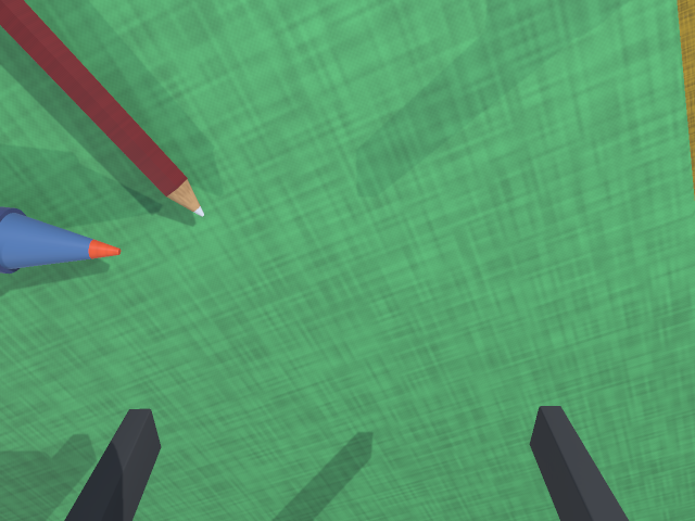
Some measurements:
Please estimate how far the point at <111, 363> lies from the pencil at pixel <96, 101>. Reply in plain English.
Best guess: 9.5 cm.
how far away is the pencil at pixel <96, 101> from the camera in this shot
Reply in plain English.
Around 12.1 cm.
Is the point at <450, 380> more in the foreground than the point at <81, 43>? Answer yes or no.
No.
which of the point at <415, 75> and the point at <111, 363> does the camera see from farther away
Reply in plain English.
The point at <111, 363> lies farther out.
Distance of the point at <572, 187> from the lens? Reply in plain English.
The depth is 14.2 cm.
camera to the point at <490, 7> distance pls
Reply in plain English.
Somewhere near 11.8 cm.
